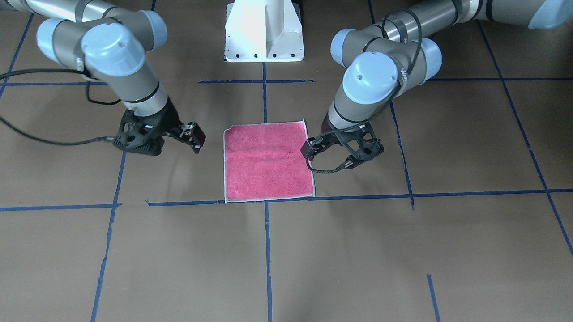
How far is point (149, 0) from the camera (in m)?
1.117
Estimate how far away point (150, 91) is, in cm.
53.0
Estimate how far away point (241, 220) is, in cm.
81.1
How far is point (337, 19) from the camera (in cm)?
112.3
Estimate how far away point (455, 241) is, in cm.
81.2
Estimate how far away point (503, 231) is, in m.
0.825
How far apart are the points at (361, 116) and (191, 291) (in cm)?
56.1
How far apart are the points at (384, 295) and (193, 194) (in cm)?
55.0
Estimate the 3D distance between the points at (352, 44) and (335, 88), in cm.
39.2
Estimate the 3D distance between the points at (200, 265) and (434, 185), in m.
0.669
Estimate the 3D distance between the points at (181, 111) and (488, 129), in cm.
95.0
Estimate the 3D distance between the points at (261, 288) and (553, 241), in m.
0.778
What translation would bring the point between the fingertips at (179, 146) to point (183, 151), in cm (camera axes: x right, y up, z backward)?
-3.9, -0.6, -14.1
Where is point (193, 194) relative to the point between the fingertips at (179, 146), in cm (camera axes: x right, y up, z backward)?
0.5, -12.3, -9.2
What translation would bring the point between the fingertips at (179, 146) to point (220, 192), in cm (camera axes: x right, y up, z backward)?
7.7, -11.9, -9.8
